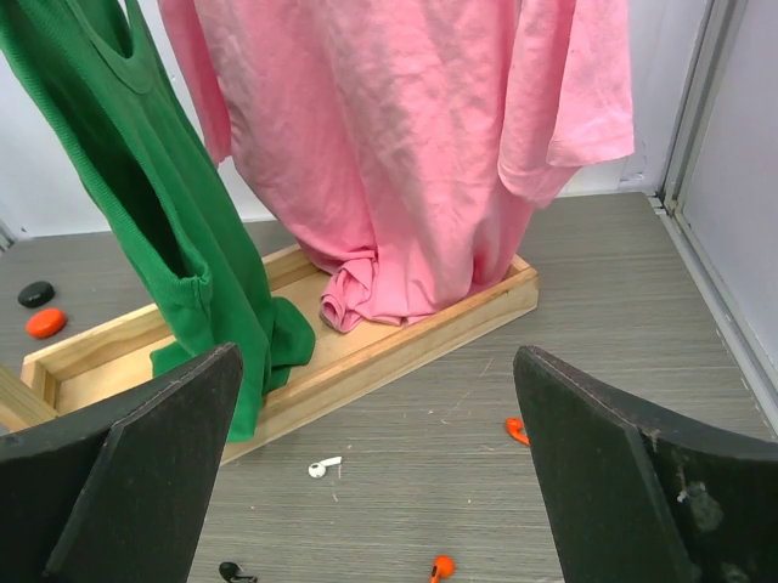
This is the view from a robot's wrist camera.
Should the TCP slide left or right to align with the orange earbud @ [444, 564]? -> For the orange earbud @ [444, 564], it's right.
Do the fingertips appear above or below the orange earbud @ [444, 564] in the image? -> In the image, the fingertips are above the orange earbud @ [444, 564].
